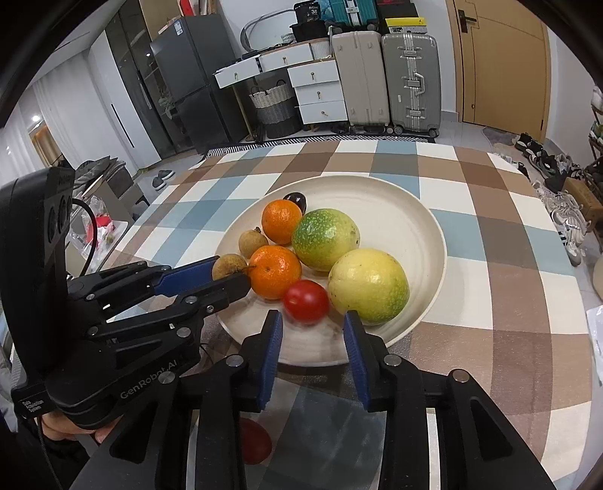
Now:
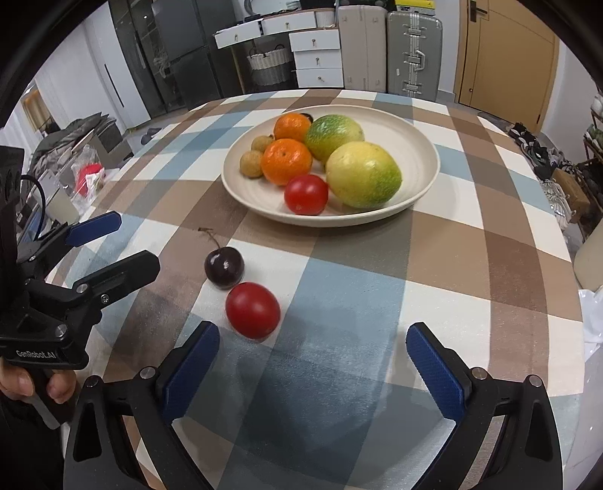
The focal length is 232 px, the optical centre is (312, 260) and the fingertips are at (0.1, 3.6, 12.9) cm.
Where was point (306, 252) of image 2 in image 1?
[299, 379]
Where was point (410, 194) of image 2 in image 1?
[414, 301]
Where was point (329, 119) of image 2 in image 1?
[315, 220]
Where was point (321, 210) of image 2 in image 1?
[320, 320]
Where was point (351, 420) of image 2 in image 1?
out of view
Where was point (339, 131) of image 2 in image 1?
[326, 239]
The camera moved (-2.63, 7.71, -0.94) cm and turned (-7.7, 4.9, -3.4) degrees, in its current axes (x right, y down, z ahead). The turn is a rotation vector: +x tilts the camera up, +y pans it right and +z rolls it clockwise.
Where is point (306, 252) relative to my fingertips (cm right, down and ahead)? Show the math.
In image 1: (299, 379)
Lens distortion: too large to triangulate
Depth ≈ 18.6 cm
Right of the camera = (x - centre x) · depth / focal length = (306 - 312) · 18.6 / 232 = -0.5 cm
Down from the camera = (y - centre y) · depth / focal length = (252 - 260) · 18.6 / 232 = -0.6 cm
From the fingertips = (right, down, depth) - fingertips = (-0.5, -0.6, 18.6) - (0.1, 3.6, 12.9) = (-0.6, -4.2, 5.7) cm
Between the fingers? no
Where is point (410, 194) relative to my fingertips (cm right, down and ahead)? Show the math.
In image 1: (414, 301)
Lens distortion: too large to triangulate
Depth ≈ 19.6 cm
Right of the camera ≈ 9.2 cm
Down from the camera ≈ -6.2 cm
From the fingertips = (right, down, depth) - fingertips = (9.2, -6.2, 19.6) - (0.1, 3.6, 12.9) = (9.1, -9.8, 6.7) cm
Between the fingers? no
